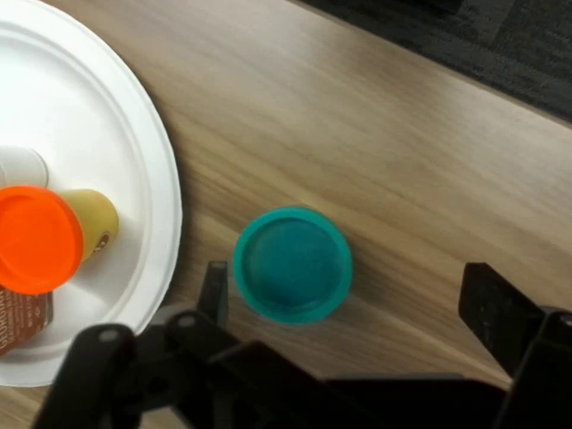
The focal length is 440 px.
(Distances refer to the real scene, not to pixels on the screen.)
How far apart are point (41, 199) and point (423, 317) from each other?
0.654ft

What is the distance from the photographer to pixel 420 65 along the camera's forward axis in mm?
218

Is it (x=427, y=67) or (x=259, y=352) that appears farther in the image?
(x=427, y=67)

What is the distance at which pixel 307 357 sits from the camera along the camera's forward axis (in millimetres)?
249

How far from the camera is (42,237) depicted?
0.196m

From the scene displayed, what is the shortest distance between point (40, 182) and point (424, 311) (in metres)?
0.222

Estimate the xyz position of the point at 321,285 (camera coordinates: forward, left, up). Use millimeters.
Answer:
(190, -15, -31)

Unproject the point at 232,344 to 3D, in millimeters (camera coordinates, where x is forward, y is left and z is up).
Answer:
(99, 12, -30)

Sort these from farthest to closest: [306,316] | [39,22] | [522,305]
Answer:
[39,22] → [306,316] → [522,305]

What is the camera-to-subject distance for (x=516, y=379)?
90 millimetres

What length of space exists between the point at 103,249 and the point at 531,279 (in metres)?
0.232

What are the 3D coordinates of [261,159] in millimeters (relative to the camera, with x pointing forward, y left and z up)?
(233, 13, 29)

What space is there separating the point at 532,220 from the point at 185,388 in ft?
0.626

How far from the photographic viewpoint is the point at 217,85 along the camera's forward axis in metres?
0.229

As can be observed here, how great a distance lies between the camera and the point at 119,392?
0.091 metres

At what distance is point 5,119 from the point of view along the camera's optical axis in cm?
24.1

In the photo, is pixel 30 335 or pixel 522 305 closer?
pixel 522 305

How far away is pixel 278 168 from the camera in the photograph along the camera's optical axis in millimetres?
233

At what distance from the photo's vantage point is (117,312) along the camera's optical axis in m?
0.239

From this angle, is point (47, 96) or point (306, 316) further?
point (47, 96)

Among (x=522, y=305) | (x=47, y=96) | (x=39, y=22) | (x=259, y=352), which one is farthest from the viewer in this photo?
(x=47, y=96)

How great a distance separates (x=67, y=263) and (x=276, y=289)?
0.316ft

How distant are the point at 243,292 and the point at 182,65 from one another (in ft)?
0.409
